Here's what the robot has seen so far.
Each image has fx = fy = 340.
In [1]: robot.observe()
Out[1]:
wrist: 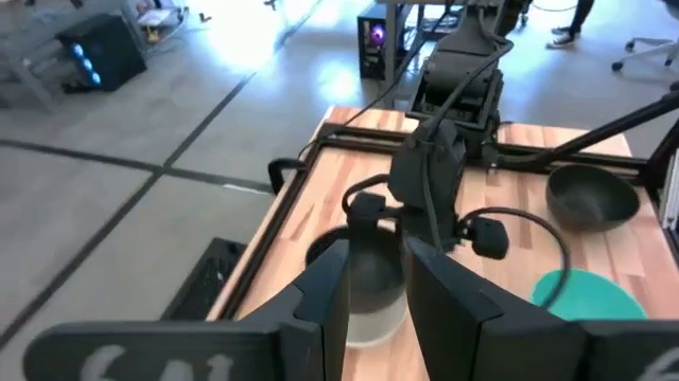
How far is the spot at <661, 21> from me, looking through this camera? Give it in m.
3.14 m
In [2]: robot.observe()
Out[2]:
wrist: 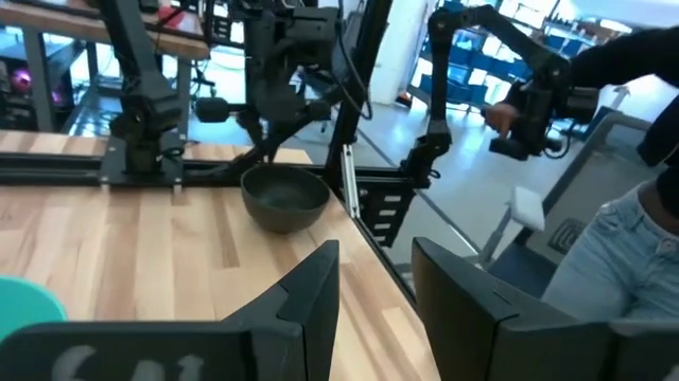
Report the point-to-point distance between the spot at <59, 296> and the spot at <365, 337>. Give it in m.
0.36 m
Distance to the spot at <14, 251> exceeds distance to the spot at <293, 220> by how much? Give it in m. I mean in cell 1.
1.15 m
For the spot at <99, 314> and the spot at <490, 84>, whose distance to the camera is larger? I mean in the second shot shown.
the spot at <490, 84>
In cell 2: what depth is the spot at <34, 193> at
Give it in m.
0.51 m
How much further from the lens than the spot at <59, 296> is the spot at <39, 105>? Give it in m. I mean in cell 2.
1.11 m
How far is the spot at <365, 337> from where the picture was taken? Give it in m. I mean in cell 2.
0.45 m
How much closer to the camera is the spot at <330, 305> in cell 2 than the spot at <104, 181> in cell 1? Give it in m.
2.16 m
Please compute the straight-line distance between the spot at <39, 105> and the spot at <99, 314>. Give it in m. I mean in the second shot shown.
1.63 m
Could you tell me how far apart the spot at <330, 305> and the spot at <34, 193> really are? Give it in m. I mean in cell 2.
0.63 m
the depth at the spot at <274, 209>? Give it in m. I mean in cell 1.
0.74 m
